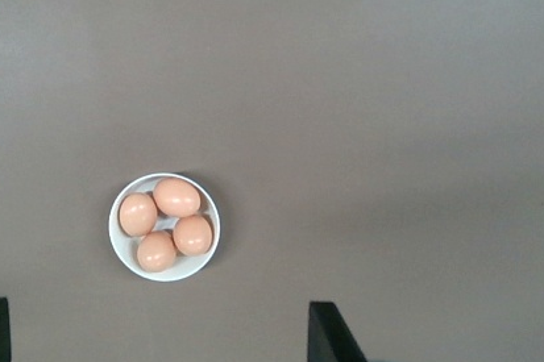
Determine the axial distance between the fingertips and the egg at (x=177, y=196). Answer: 37.2 cm
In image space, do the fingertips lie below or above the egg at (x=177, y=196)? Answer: below
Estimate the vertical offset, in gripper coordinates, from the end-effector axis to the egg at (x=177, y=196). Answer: down 5.7 cm
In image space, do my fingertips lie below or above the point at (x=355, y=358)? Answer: above
